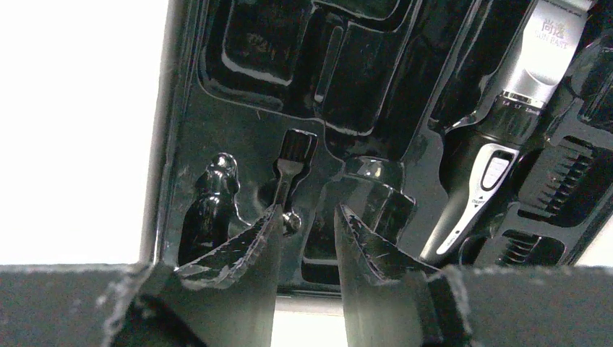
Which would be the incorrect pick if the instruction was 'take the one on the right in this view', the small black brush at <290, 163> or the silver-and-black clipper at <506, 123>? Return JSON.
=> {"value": "the small black brush"}
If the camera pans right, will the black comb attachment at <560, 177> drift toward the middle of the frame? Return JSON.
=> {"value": "yes"}
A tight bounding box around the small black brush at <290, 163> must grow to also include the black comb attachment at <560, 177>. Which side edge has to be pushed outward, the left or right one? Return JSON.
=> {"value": "right"}
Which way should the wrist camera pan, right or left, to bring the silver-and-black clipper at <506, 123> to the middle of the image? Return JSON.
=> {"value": "right"}
